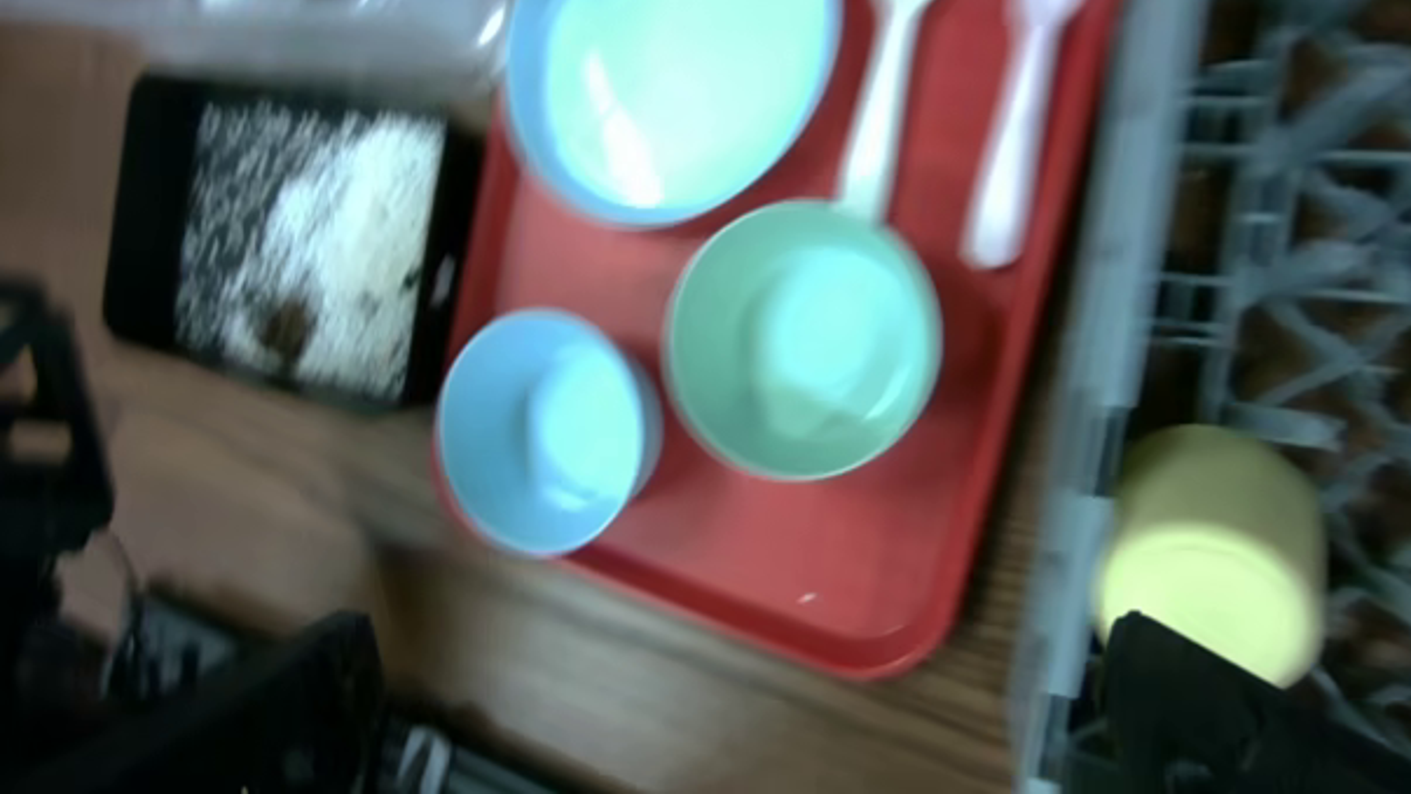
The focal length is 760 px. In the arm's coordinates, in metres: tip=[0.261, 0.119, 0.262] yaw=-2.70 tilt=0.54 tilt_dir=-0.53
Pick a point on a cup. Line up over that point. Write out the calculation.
Cup: pixel (1206, 546)
Where the gripper would land: (931, 454)
Error right in the picture ≈ 0.087 m
Error up in the picture ≈ -0.013 m
Picture right, in the arm's axes = (cos(yaw), sin(yaw)) = (cos(-2.70), sin(-2.70)) = (-0.904, -0.427)
Picture up, in the arm's axes = (-sin(yaw), cos(yaw)) = (0.427, -0.904)
Move = error right · picture right + error up · picture up = 0.087 · (-0.904, -0.427) + (-0.013) · (0.427, -0.904) = (-0.084, -0.025) m
Target = tip + move = (0.261, 0.119) + (-0.084, -0.025) = (0.177, 0.094) m
Length of the move = √((-0.084)² + (-0.025)²) = 0.088 m
Lined up before moving (within 0.02 m)? 0.088 ≥ 0.02, so no
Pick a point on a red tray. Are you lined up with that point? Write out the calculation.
Red tray: pixel (796, 584)
Where the gripper would land: (931, 454)
Error right in the picture ≈ -0.064 m
Error up in the picture ≈ -0.067 m
Picture right, in the arm's axes = (cos(yaw), sin(yaw)) = (cos(-2.70), sin(-2.70)) = (-0.904, -0.427)
Picture up, in the arm's axes = (-sin(yaw), cos(yaw)) = (0.427, -0.904)
Move = error right · picture right + error up · picture up = -0.064 · (-0.904, -0.427) + (-0.067) · (0.427, -0.904) = (0.029, 0.088) m
Target = tip + move = (0.261, 0.119) + (0.029, 0.088) = (0.290, 0.207) m
Length of the move = √(0.029² + 0.088²) = 0.093 m
Lined up (within 0.02 m)? 0.093 ≥ 0.02, so no
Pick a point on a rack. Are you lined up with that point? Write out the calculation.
Rack: pixel (1311, 230)
Where the gripper would land: (931, 454)
Error right in the picture ≈ 0.143 m
Error up in the picture ≈ 0.092 m
Picture right, in the arm's axes = (cos(yaw), sin(yaw)) = (cos(-2.70), sin(-2.70)) = (-0.904, -0.427)
Picture up, in the arm's axes = (-sin(yaw), cos(yaw)) = (0.427, -0.904)
Move = error right · picture right + error up · picture up = 0.143 · (-0.904, -0.427) + 0.092 · (0.427, -0.904) = (-0.090, -0.144) m
Target = tip + move = (0.261, 0.119) + (-0.090, -0.144) = (0.171, -0.025) m
Length of the move = √((-0.090)² + (-0.144)²) = 0.170 m
Lined up (within 0.02 m)? 0.170 ≥ 0.02, so no
